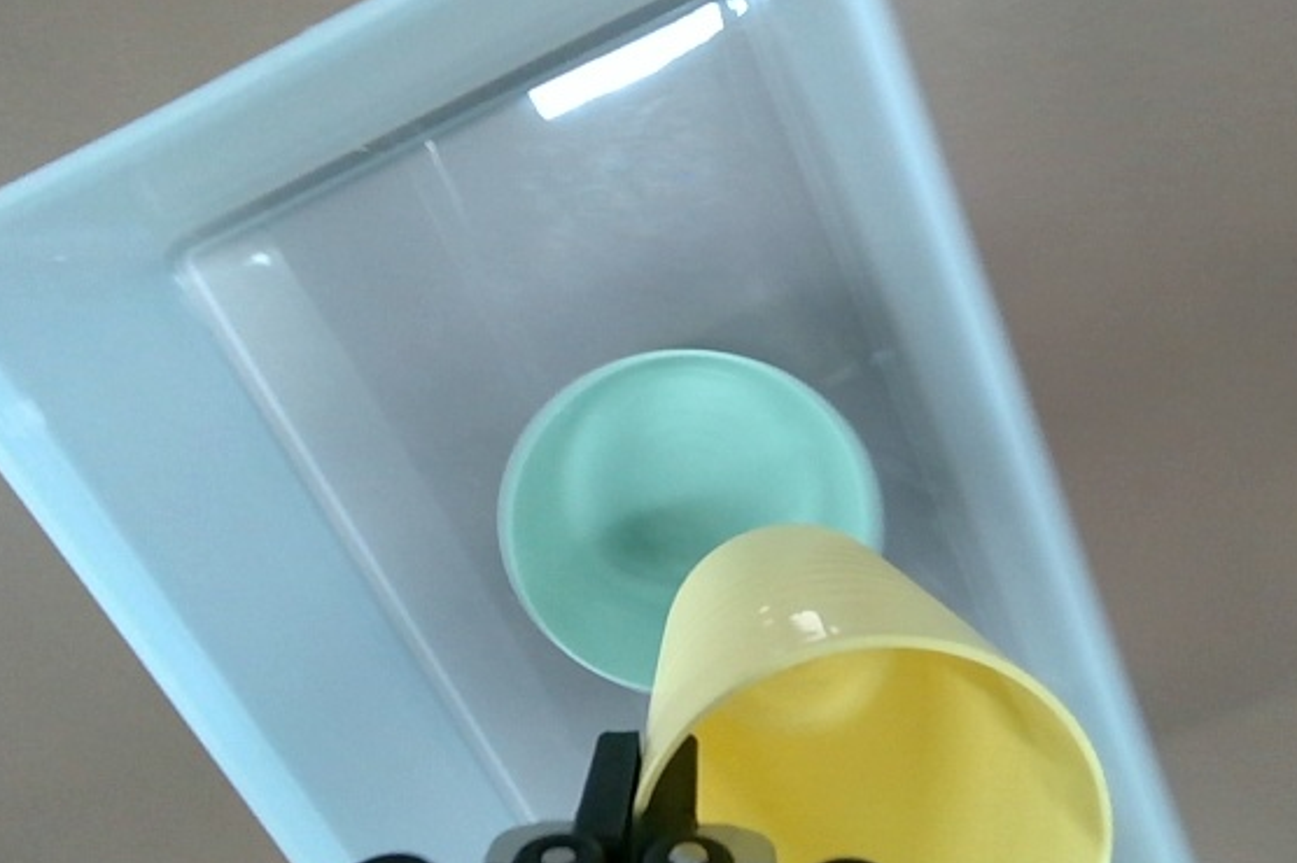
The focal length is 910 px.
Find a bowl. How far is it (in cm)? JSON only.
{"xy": [651, 507], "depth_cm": 33.1}
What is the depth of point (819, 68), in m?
0.265
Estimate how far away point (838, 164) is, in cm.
29.3
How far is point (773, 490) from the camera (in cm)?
32.7
